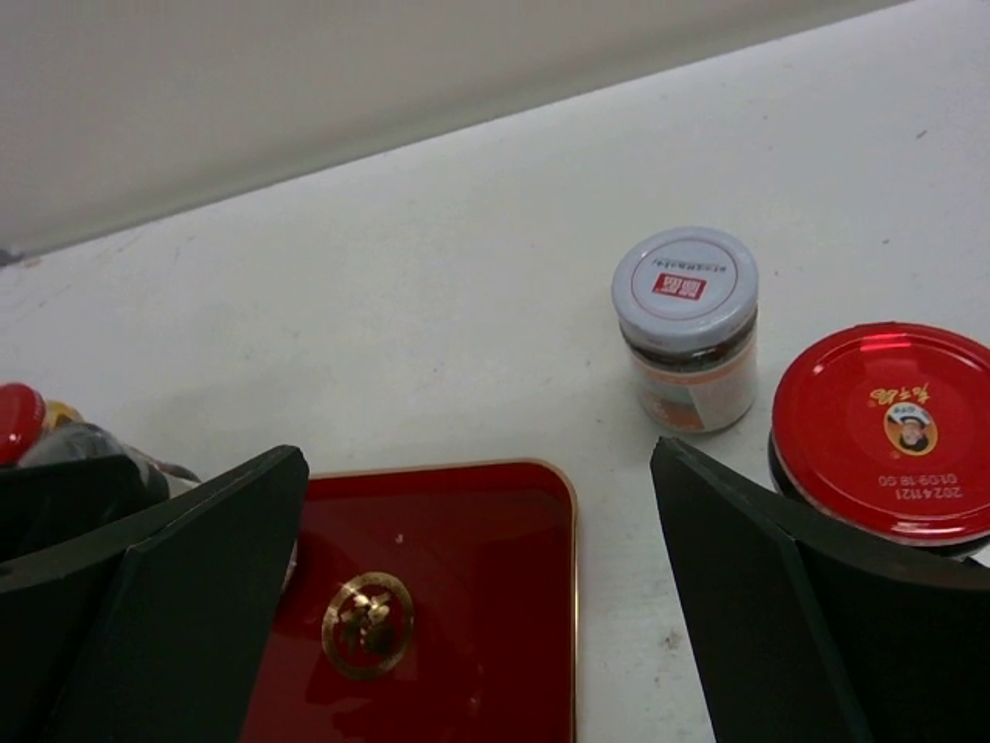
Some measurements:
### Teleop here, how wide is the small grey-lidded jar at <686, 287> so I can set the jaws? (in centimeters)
5.8 cm

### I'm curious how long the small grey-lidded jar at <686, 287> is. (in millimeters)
103 mm

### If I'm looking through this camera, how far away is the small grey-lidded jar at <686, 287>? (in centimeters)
26.0 cm

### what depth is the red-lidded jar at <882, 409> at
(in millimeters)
169 mm

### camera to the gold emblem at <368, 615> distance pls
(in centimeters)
33.0 cm

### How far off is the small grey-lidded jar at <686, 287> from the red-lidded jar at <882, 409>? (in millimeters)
107 mm

